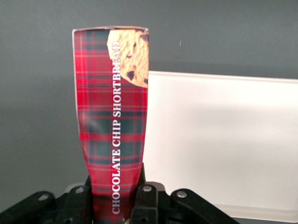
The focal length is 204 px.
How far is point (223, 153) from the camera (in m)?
0.384
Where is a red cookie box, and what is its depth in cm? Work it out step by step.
Position in the image: (112, 113)
Endpoints: (79, 127), (145, 127)
Size in the image = 145 − 79 = 66 px
True size ≈ 3.4 cm
Distance from the camera = focal length × true size ÷ size in the image = 204 × 3.4 ÷ 66 = 10.5 cm
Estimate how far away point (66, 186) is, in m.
0.409
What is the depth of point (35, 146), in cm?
39.7
